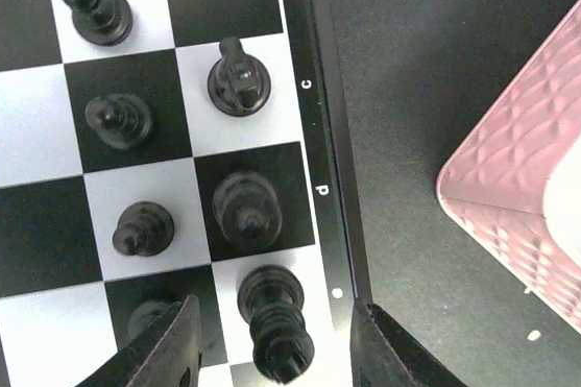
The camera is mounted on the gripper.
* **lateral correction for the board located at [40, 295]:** left
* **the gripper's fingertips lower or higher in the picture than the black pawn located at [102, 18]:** lower
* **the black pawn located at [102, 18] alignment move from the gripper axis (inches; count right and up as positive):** -1.8, 2.5
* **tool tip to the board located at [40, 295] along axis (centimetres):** 1.9
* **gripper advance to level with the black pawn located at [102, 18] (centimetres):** 4.1
